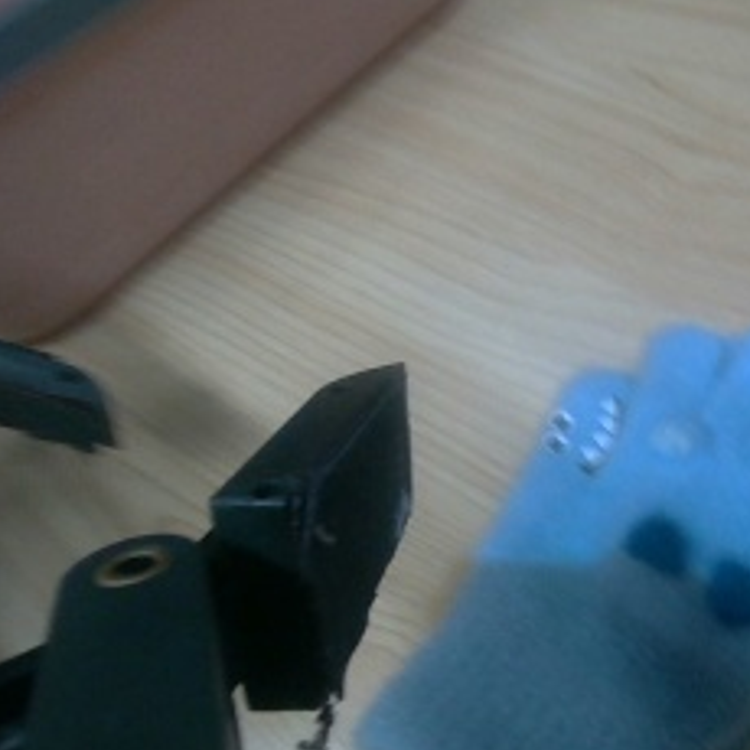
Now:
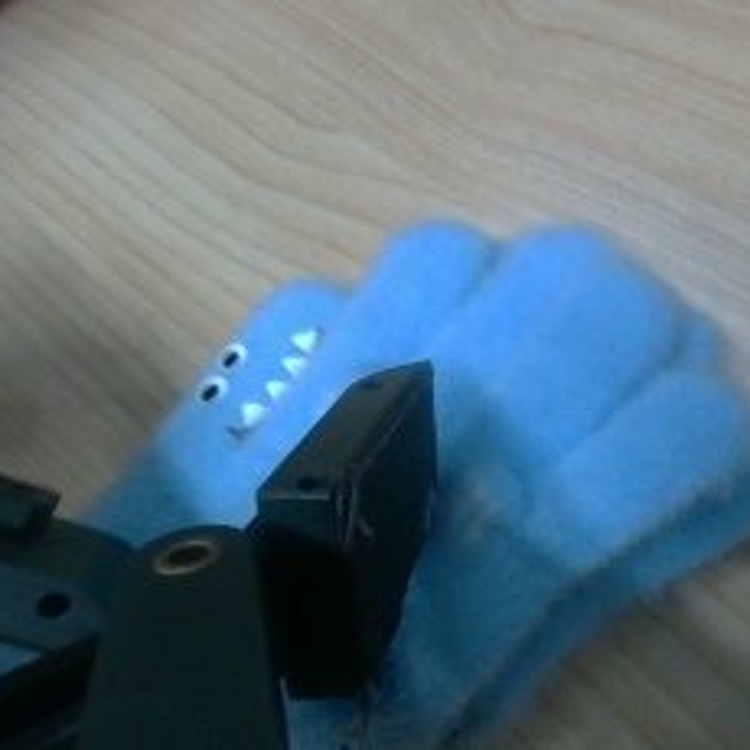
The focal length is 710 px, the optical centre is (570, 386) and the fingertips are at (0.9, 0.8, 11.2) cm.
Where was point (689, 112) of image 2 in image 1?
out of view
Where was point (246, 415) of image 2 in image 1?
[589, 458]
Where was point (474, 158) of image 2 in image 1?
[674, 279]
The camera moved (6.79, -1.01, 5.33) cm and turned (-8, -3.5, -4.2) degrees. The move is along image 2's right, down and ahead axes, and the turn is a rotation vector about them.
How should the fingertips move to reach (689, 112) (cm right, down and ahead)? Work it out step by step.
Match in image 1: out of view, so can't triangulate
Depth: about 14.7 cm
Right of the camera = (x - centre x) * depth / focal length = (689 - 570) * 14.7 / 710 = 2.5 cm
Down from the camera = (y - centre y) * depth / focal length = (112 - 386) * 14.7 / 710 = -5.7 cm
From the fingertips = (right, down, depth) - fingertips = (2.5, -5.7, 14.7) - (0.9, 0.8, 11.2) = (1.6, -6.5, 3.5) cm
Would the fingertips close on that exact spot? no
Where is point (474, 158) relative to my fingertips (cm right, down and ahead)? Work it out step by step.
Match in image 1: (674, 279)
Lens distortion: small
With the camera's turn undone = (674, 279) rotated by (8, 3.5, 4.2) degrees = (734, 183)
Parallax in x = 734 - 474 = 260 px
Pixels from centre = 734 - 570 = 164 px
Depth = (focal length * move right - pixels from centre * move ahead) / parallax = (710 * 6.79 - 164 * 5.33) / 260 = (4820.9 - 874.12) / 260 = 3946.78 / 260 = 15.2 cm
Right of the camera = (x - centre x) * depth / focal length = (474 - 570) * 15.2 / 710 = -2.1 cm
Down from the camera = (y - centre y) * depth / focal length = (158 - 386) * 15.2 / 710 = -4.9 cm
From the fingertips = (right, down, depth) - fingertips = (-2.1, -4.9, 15.2) - (0.9, 0.8, 11.2) = (-3.0, -5.7, 4.0) cm
Would the fingertips close on that exact spot? no
